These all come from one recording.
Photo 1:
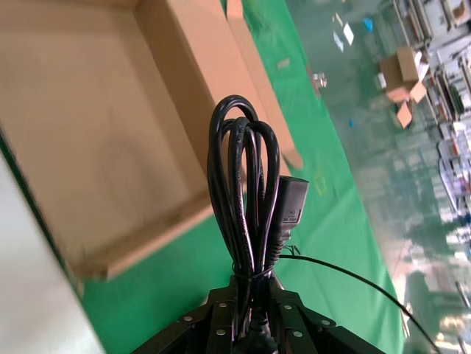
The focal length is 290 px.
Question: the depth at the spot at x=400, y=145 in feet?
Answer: 12.4

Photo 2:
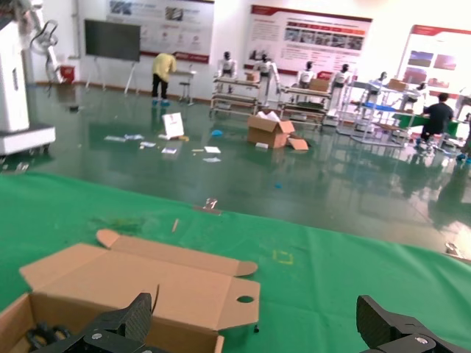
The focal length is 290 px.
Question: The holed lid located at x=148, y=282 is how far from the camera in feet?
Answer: 1.4

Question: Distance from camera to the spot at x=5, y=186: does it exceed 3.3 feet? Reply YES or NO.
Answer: NO

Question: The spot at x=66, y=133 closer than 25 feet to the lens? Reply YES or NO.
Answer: YES

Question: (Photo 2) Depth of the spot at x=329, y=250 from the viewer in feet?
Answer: 2.0

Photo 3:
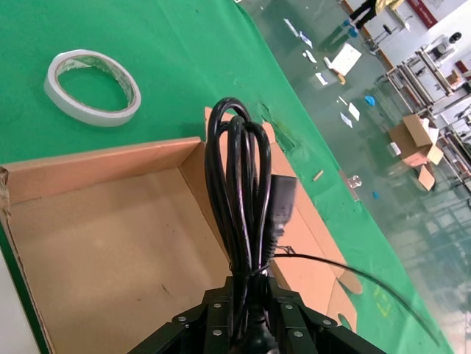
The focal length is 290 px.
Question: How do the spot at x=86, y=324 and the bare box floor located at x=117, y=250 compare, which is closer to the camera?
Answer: spot at x=86, y=324

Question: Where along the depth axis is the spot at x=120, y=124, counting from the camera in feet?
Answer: 1.0

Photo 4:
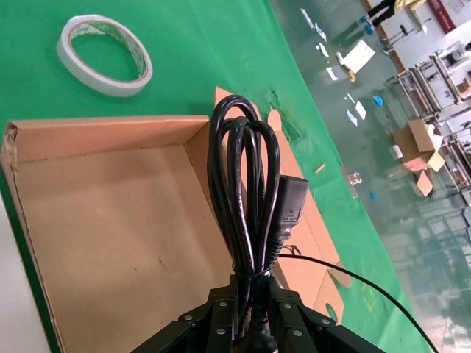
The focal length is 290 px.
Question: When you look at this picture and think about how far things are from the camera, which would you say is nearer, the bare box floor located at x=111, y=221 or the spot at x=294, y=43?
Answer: bare box floor located at x=111, y=221

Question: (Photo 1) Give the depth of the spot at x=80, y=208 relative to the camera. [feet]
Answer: 0.8

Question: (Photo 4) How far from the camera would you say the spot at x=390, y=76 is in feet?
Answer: 17.8

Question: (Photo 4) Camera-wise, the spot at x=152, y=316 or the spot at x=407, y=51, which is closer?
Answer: spot at x=152, y=316

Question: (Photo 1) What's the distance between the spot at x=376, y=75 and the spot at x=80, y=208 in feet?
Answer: 13.9

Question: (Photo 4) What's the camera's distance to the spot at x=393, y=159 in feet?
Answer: 12.0

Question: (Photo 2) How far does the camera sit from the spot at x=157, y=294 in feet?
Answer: 1.3

